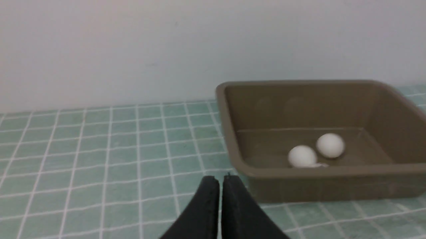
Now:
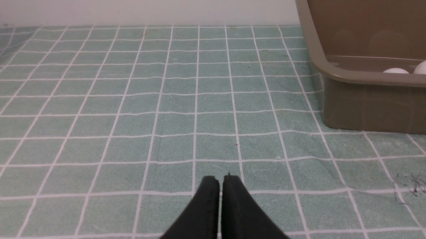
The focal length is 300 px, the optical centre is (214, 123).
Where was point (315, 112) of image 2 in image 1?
hidden
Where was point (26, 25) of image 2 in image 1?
out of view
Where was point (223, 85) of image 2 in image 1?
[163, 167]
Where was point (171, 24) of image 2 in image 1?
[110, 105]
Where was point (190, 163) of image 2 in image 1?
out of view
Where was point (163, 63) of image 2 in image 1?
[105, 149]
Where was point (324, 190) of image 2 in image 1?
out of view
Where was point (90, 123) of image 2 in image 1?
[38, 224]
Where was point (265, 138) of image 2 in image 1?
hidden
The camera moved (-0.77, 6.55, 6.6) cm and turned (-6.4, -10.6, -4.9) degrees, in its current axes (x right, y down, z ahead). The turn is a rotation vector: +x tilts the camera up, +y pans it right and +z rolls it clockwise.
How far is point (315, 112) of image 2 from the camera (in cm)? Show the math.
In image 1: hidden, so can't triangulate
Estimated depth ~ 36.6 cm
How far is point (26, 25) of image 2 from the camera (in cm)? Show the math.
In image 1: out of view, so can't triangulate
Estimated depth ~ 55.4 cm
